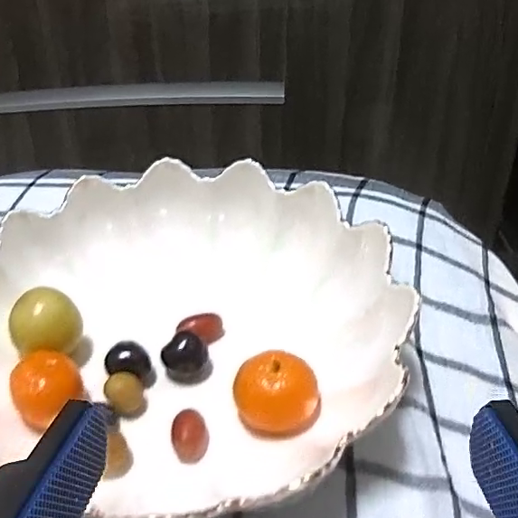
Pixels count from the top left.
Query: Horizontal position check: is the tangerine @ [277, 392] right or left of the yellow-green fruit @ [46, 319] in the image?
Result: Right
Query: Is the tangerine too wide to grasp if the fingers open to 0.9 inches? Answer yes or no.
Result: Yes
